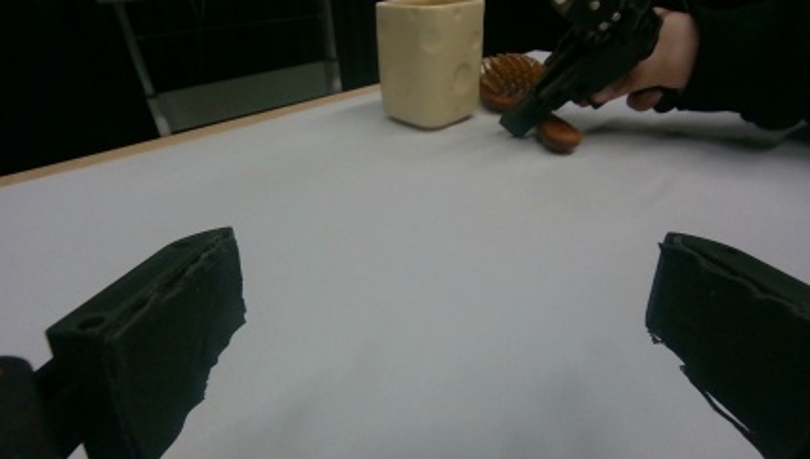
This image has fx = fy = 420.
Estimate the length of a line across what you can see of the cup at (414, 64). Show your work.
True size ~ 9.9 cm
Edge pixels: (379, 64), (480, 64)
Apparent size = 480 - 379 = 101 px
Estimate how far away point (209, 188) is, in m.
0.328
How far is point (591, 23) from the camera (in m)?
0.310
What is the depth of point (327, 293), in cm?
22.0
